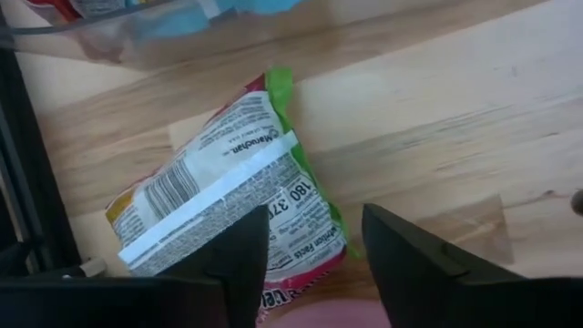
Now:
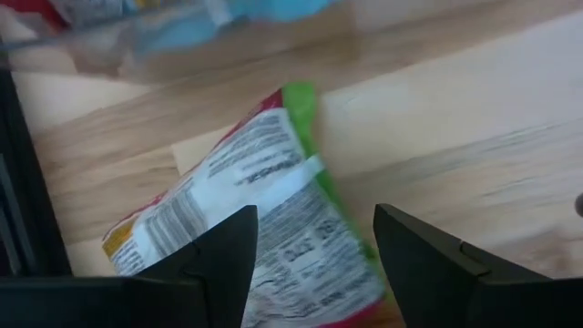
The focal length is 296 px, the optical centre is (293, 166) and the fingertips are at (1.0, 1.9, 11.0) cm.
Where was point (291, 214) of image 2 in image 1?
[269, 179]
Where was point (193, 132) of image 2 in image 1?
[186, 113]
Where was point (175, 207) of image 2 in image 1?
[170, 175]
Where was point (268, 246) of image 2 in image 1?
[250, 205]
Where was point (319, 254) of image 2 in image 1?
[293, 213]
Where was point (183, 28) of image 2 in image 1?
[178, 20]
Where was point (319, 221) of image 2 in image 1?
[293, 186]
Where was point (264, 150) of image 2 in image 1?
[247, 126]
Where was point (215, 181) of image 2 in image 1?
[205, 152]
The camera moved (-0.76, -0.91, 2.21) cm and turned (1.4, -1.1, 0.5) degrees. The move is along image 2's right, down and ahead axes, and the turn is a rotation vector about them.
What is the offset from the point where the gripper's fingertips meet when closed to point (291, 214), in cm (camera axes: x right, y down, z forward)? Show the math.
Match in image 1: (269, 179)
Lens distortion: small
With the camera's turn undone = (269, 179) rotated by (-1.4, 1.1, -0.5) degrees = (275, 186)
Parallax in y = 186 − 214 = -28 px
Pixels from centre = 186 − 166 = 20 px
Depth = (focal length × move down − pixels from centre × move ahead) ÷ parallax = (296 × (-0.91) − 20 × 2.21) ÷ (-28) = (-269.36 − 44.2) ÷ (-28) = -313.56 ÷ (-28) = 11.2 cm
Right of the camera = (x − centre x) × depth ÷ focal length = (291 − 293) × 11.2 ÷ 296 = -0.1 cm
Down from the camera = (y − centre y) × depth ÷ focal length = (214 − 166) × 11.2 ÷ 296 = 1.8 cm
Offset = (right, down, depth) − fingertips = (-0.1, 1.8, 11.2) − (1.0, 1.9, 11.0) = (-1.1, -0.1, 0.2) cm
Between the fingers? yes
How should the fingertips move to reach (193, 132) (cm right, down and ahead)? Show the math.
Match in image 1: (186, 113)
Lens distortion: small
With the camera's turn undone = (186, 113) rotated by (-1.4, 1.1, -0.5) degrees = (192, 122)
Parallax in y = 122 − 132 = -10 px
Pixels from centre = 122 − 166 = -44 px
Depth = (focal length × move down − pixels from centre × move ahead) ÷ parallax = (296 × (-0.91) − (-44) × 2.21) ÷ (-10) = (-269.36 − (-97.24)) ÷ (-10) = -172.12 ÷ (-10) = 17.2 cm
Right of the camera = (x − centre x) × depth ÷ focal length = (193 − 293) × 17.2 ÷ 296 = -5.8 cm
Down from the camera = (y − centre y) × depth ÷ focal length = (132 − 166) × 17.2 ÷ 296 = -2.0 cm
Offset = (right, down, depth) − fingertips = (-5.8, -2.0, 17.2) − (1.0, 1.9, 11.0) = (-6.8, -3.9, 6.2) cm
Between the fingers? no
